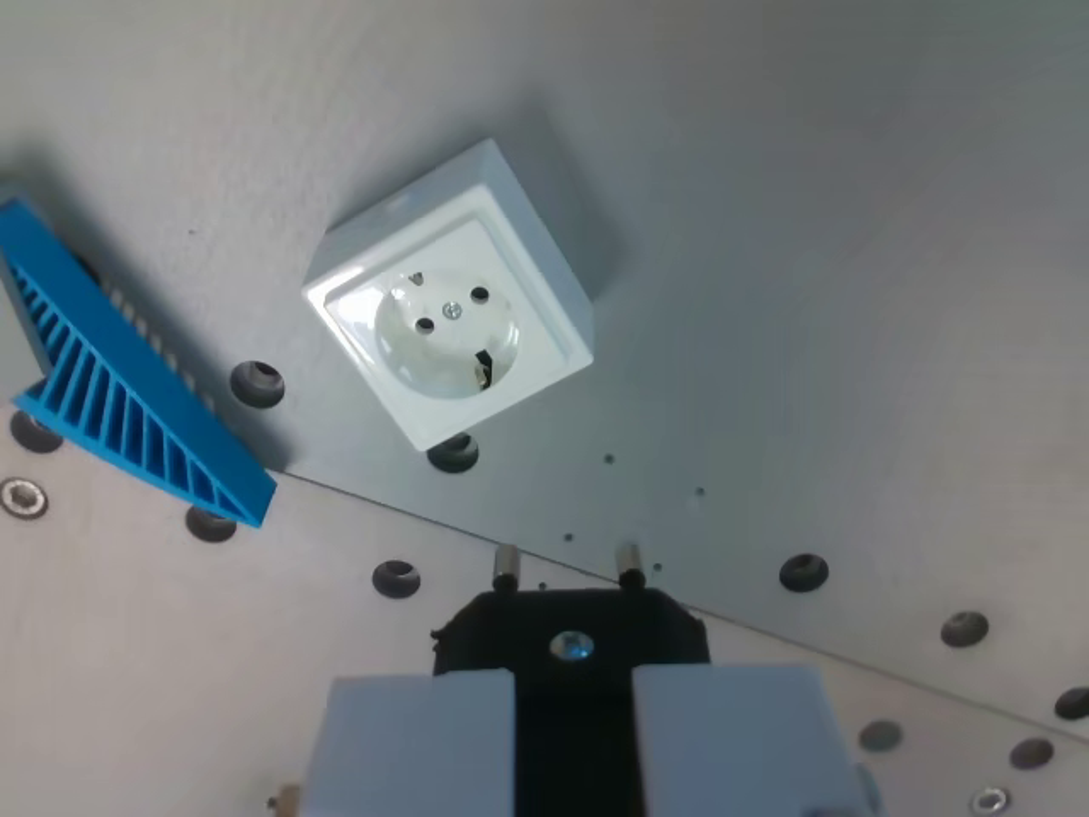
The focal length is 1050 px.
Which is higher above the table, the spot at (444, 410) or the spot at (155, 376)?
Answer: the spot at (444, 410)
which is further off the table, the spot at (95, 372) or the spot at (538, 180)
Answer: the spot at (95, 372)
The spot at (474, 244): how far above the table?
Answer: 4.9 cm
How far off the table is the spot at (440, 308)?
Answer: 3.3 cm
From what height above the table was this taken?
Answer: 31.2 cm
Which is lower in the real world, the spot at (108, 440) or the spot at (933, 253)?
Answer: the spot at (933, 253)
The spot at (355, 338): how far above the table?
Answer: 4.9 cm
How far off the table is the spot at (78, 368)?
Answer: 3.2 cm
